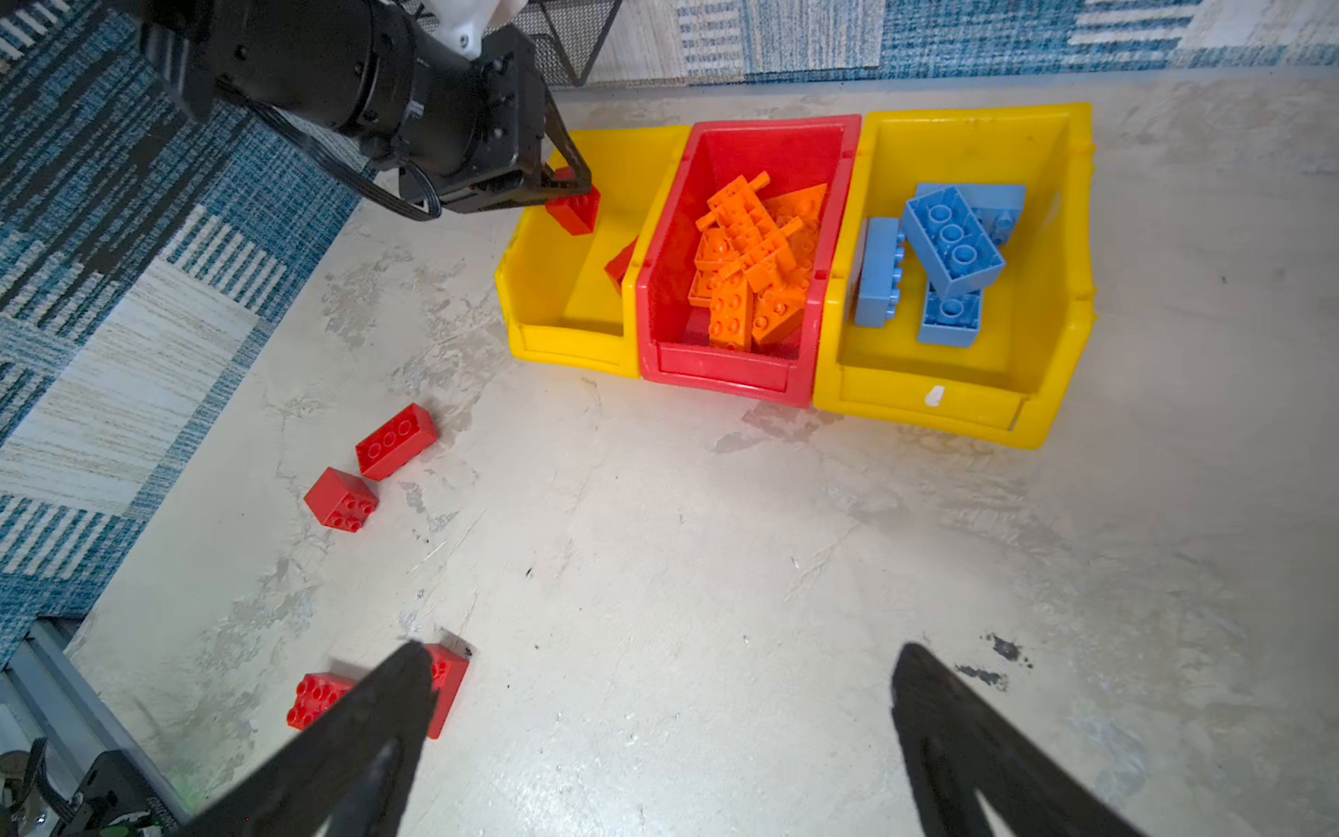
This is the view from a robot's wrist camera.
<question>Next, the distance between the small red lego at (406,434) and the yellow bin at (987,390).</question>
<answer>42.2 cm</answer>
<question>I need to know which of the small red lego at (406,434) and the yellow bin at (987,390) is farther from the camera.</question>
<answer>the small red lego</answer>
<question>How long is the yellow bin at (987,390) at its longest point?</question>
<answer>18.1 cm</answer>
